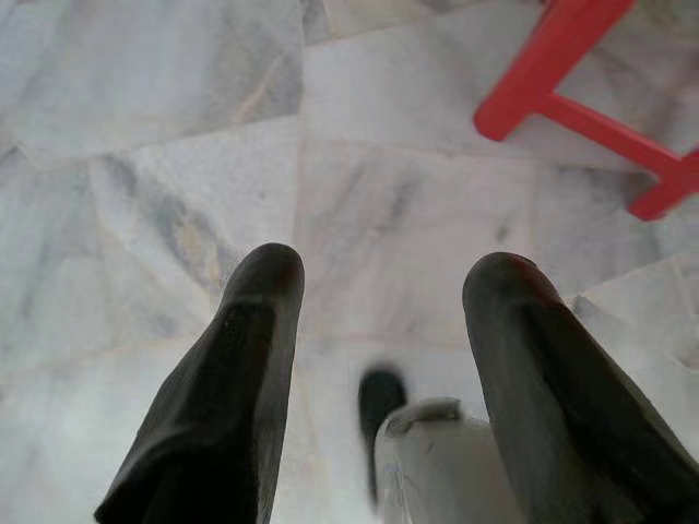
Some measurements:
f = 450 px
how far apart the point at (229, 190) and the point at (286, 131)
a. 13.7 cm b. 6.6 cm c. 3.2 cm
a
Depth-wise, the point at (63, 48) or the point at (553, 70): which comes first?
a. the point at (553, 70) b. the point at (63, 48)
a
Camera-to-point at (446, 37) range?
a. 81.8 cm b. 42.7 cm
a
I'm trying to figure out if the point at (594, 359) or the point at (229, 190) is closer to the camera. Which?
a. the point at (594, 359) b. the point at (229, 190)
a
